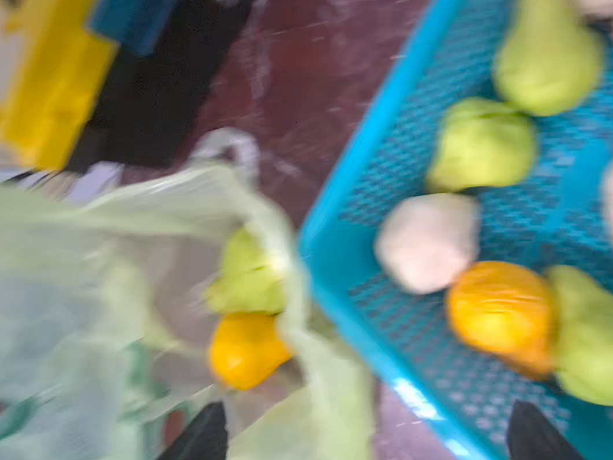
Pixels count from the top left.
Where do I need to move, side to side and up and down, to be pointing at the light green pear at column 549, row 63 (millimetres)? Roughly is fine. Positive means left and up.
Answer:
(-121, 49)
How far forward until the jaws are level with the light green pear at column 549, row 63 (millimetres)? Roughly is fine.
Answer:
208
